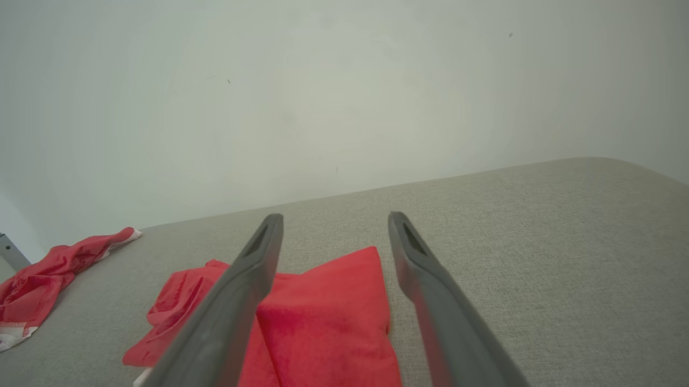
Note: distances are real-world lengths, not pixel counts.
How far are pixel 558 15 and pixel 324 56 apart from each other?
43.2 centimetres

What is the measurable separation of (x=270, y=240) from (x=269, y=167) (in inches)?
23.43

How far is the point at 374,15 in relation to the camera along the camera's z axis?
487mm

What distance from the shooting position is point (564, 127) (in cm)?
52.7

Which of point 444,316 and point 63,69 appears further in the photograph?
point 63,69

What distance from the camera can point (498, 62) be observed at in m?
0.494

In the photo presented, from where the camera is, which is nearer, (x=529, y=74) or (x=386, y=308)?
(x=386, y=308)

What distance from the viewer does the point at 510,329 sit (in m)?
0.190

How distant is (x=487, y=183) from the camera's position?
39.2 centimetres

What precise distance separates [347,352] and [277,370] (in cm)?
5.4

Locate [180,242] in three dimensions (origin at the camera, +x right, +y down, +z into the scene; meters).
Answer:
(-0.284, 0.048, 0.441)

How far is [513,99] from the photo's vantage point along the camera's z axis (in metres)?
0.517

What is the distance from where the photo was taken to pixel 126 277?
0.374m

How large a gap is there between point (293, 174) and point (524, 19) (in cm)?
55.4

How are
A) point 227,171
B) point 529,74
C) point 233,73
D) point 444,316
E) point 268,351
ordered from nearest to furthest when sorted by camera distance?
point 444,316
point 268,351
point 529,74
point 233,73
point 227,171

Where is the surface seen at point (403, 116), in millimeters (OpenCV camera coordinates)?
(121, -208, 558)

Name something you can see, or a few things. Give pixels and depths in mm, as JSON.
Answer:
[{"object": "folded garment", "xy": [323, 322], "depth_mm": 190}]

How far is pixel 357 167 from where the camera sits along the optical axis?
62.3 centimetres
